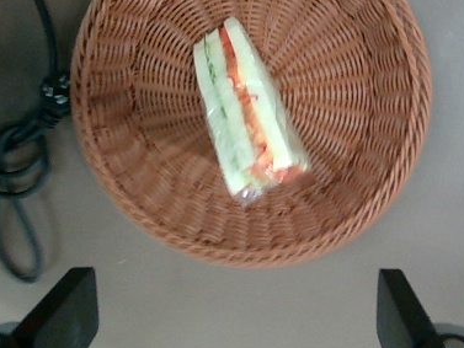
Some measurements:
Q1. Give the pixel coordinates of the sandwich.
A1. column 248, row 112

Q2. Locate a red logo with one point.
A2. not visible

